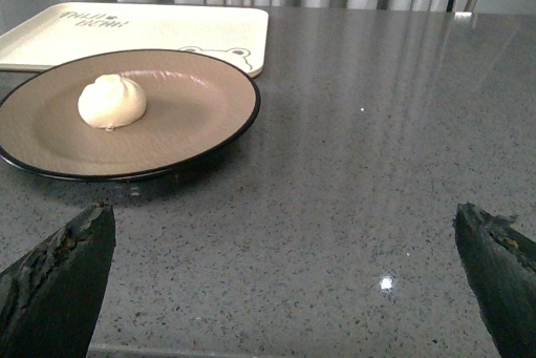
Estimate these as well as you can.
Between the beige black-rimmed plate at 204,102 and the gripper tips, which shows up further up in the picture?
the beige black-rimmed plate at 204,102
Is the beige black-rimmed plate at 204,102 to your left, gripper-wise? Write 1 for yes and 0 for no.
1
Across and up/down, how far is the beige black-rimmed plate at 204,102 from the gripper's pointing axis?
46 millimetres left, then 117 millimetres down
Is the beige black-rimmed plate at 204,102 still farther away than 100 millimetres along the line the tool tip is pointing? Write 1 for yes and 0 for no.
1
